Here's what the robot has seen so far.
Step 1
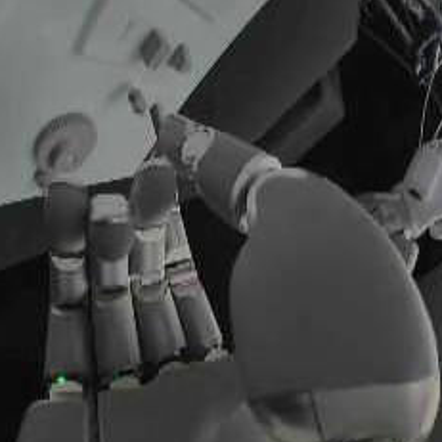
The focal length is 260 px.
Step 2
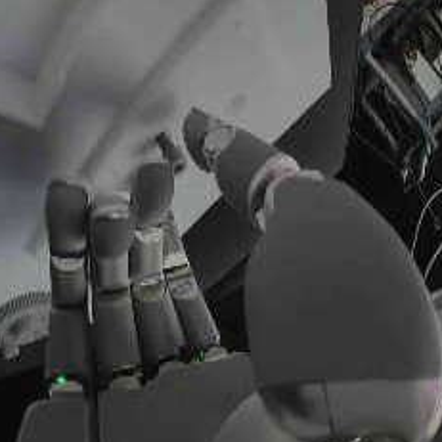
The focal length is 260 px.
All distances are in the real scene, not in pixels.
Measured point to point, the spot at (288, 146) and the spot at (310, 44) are 13 centimeters apart.
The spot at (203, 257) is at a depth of 43 centimeters.
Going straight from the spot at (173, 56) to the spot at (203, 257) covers 34 centimeters.
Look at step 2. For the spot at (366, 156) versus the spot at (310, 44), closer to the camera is the spot at (310, 44).
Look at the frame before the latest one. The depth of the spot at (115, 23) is 16 centimeters.
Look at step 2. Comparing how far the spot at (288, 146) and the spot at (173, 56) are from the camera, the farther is the spot at (288, 146).
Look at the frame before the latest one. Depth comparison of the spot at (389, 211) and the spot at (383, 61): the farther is the spot at (383, 61).
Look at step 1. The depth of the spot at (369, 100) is 239 centimeters.
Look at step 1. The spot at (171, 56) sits 22 centimeters from the camera.
